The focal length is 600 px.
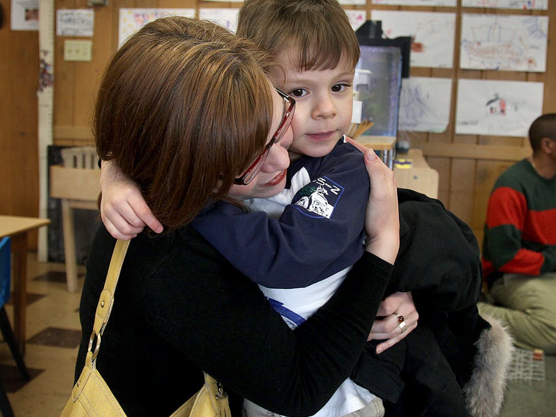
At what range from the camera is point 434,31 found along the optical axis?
156 inches

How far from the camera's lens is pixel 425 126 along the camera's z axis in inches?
159

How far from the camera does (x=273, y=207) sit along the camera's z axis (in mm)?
1026

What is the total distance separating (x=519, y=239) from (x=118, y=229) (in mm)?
2842

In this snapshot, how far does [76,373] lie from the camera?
3.30 feet

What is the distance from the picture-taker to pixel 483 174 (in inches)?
160

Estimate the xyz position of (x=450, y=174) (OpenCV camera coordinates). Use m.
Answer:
(1.16, -0.23, 4.10)

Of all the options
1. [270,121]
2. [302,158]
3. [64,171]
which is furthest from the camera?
[64,171]

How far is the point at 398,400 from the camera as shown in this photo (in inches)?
43.7

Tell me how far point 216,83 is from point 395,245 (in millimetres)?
395

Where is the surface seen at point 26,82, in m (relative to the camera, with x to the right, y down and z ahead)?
(-2.01, -1.01, 4.72)

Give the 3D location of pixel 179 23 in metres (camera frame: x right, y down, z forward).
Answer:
(-0.14, -0.26, 0.82)

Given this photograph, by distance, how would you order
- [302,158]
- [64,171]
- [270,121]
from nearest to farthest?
1. [270,121]
2. [302,158]
3. [64,171]

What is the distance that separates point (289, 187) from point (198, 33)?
366 mm

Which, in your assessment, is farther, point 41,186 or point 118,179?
point 41,186

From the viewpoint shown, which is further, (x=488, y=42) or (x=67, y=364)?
(x=488, y=42)

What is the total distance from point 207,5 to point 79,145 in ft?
4.61

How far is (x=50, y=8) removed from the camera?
4340 mm

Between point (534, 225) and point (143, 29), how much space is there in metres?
2.99

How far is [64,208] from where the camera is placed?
394cm

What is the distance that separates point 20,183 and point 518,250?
3.77m

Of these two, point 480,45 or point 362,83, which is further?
point 480,45

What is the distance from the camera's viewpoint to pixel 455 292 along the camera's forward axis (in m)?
1.06
